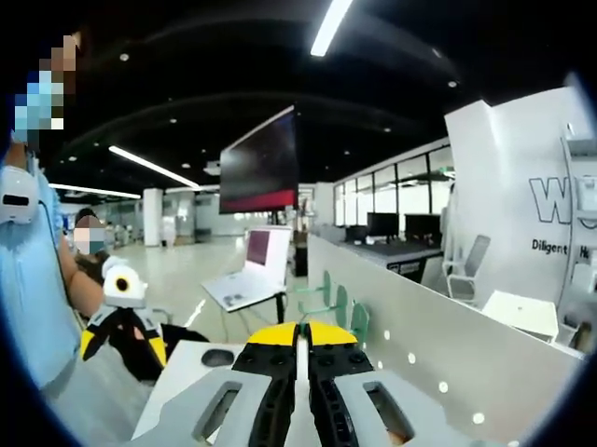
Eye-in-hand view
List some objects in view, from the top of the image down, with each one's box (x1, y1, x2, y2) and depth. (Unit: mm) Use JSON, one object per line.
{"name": "large black television", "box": [219, 107, 298, 214], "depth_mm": 680}
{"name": "black computer monitor", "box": [368, 212, 398, 237], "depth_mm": 2717}
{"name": "black computer monitor", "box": [405, 214, 441, 245], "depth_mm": 2855}
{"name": "white laptop", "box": [202, 225, 292, 312], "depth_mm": 829}
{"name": "black computer monitor", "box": [345, 225, 368, 243], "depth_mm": 2824}
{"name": "dark desk", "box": [340, 241, 443, 283], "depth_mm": 1921}
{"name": "green chair", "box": [295, 271, 337, 323], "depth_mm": 228}
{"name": "green chair", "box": [349, 301, 369, 346], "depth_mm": 129}
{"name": "black computer mouse", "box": [201, 349, 235, 368], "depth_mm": 424}

